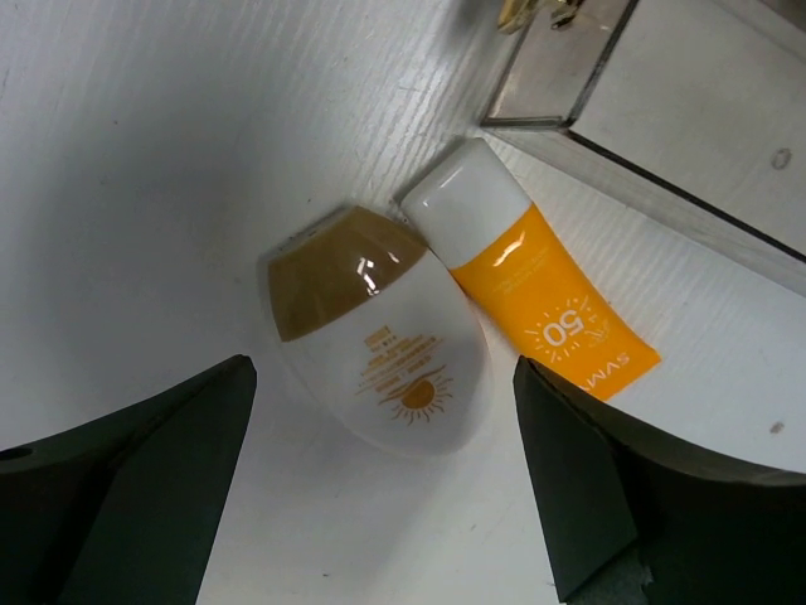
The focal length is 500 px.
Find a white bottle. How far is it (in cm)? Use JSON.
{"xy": [379, 328], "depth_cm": 15.5}
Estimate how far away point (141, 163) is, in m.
0.152
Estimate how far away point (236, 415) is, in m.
0.133
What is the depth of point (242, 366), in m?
0.138
